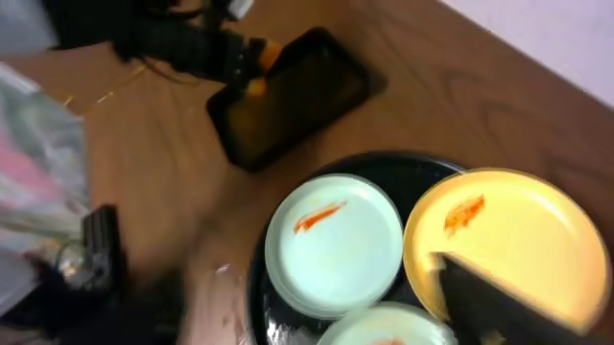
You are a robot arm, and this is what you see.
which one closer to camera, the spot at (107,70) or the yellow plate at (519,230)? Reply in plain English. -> Should be the yellow plate at (519,230).
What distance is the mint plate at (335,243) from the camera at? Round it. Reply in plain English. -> About 0.42 metres from the camera.
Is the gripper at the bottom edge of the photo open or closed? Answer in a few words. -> It looks open.
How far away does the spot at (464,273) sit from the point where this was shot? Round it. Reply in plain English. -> Its depth is about 0.08 metres.
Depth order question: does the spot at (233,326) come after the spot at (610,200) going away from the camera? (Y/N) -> Y
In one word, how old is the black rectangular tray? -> Unknown
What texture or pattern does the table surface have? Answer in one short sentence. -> The table has a brown wood-grain pattern.
